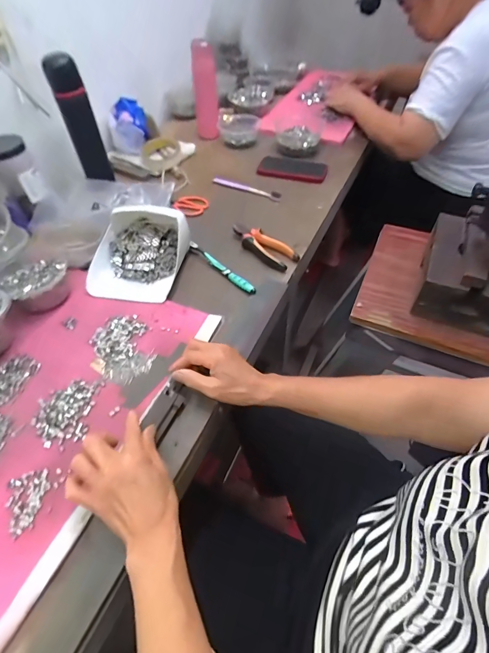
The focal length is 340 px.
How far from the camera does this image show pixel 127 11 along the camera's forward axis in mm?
1223

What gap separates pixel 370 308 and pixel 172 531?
46.8 centimetres

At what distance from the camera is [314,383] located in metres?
0.448

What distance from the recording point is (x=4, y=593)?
0.340 metres

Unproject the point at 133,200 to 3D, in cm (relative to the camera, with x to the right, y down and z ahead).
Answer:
(-25.2, -28.6, 78.1)

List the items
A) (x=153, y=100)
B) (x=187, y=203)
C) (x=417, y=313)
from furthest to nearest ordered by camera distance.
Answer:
(x=153, y=100), (x=187, y=203), (x=417, y=313)

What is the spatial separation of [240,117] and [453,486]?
106.0 centimetres

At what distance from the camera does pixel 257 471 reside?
23.63 inches

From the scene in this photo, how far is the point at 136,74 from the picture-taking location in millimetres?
1408

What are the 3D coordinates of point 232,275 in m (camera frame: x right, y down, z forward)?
(-0.021, -0.090, 0.614)

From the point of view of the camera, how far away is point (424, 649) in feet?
0.699

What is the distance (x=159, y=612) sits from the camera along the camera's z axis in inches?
11.45

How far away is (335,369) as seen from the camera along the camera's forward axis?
0.713 m

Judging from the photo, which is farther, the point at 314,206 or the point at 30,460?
the point at 314,206

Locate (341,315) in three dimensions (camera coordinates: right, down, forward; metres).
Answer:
(0.304, -0.034, 1.081)

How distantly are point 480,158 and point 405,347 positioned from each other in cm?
70.2

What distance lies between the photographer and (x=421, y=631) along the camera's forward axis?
0.752ft

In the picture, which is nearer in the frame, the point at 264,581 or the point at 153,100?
the point at 264,581

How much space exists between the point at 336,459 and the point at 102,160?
0.801m

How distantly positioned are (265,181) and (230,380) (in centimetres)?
61.2

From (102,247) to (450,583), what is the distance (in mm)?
647

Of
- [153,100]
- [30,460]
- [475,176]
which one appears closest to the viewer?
[30,460]

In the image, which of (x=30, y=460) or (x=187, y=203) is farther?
(x=187, y=203)
